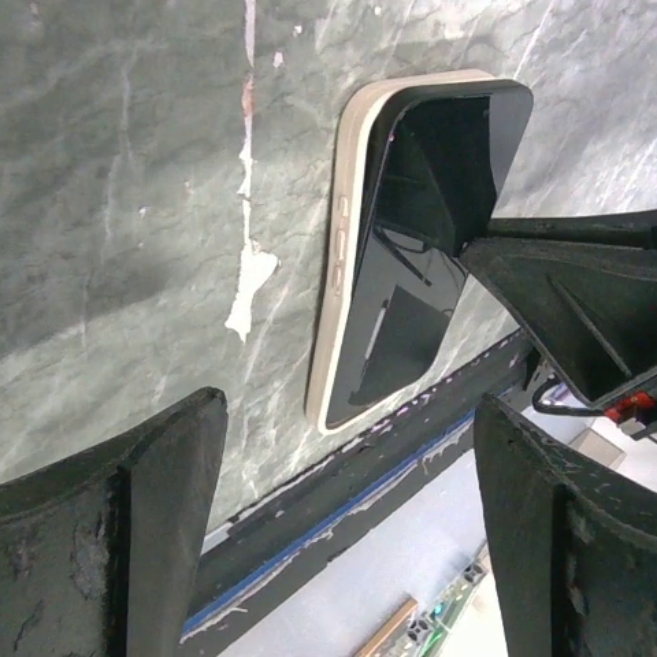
The gap from the gripper tips to the beige case at (371, 96) is around 9 cm.
The phone at (431, 129) has a depth from the camera of 19 cm.
